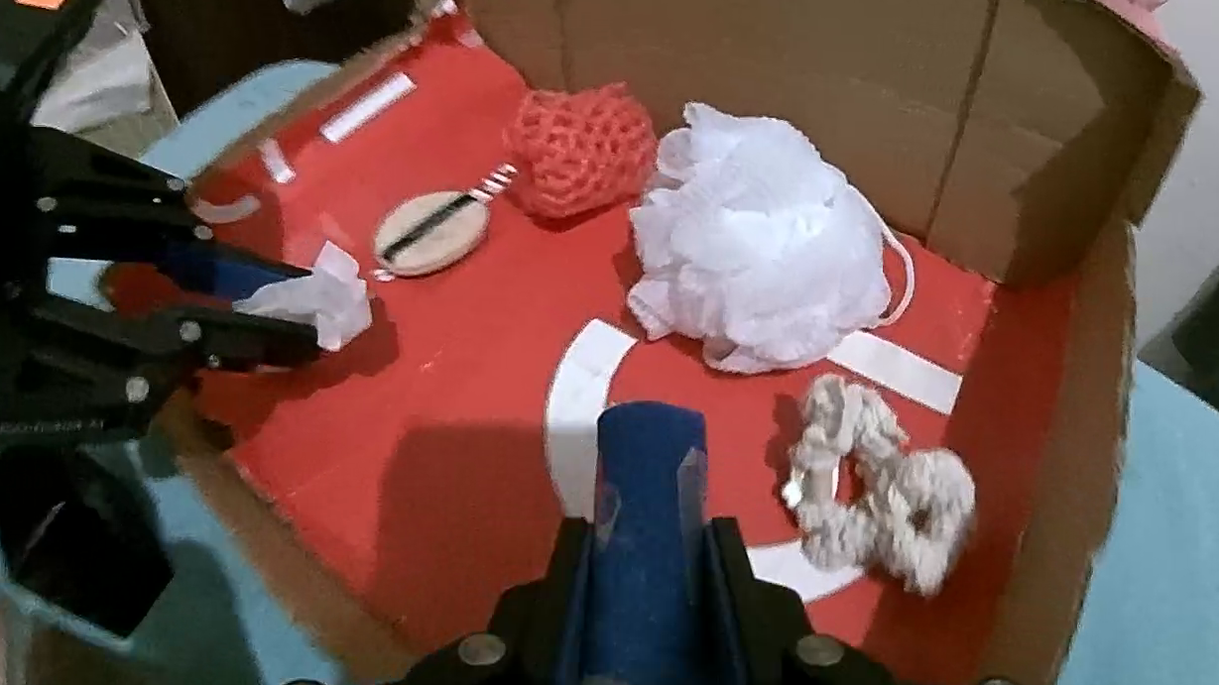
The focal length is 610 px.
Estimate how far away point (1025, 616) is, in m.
0.115
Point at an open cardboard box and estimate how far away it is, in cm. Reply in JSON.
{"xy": [794, 13], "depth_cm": 20.8}
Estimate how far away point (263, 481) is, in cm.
18.0
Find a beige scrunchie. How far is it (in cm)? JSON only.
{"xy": [884, 489], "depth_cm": 16.5}
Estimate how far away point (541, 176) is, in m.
0.228
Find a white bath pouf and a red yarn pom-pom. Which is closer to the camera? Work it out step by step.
White bath pouf: pixel (760, 236), depth ≈ 17.8 cm
Red yarn pom-pom: pixel (581, 157), depth ≈ 22.7 cm
Compare the depths: 17.8 < 22.7
Answer: white bath pouf
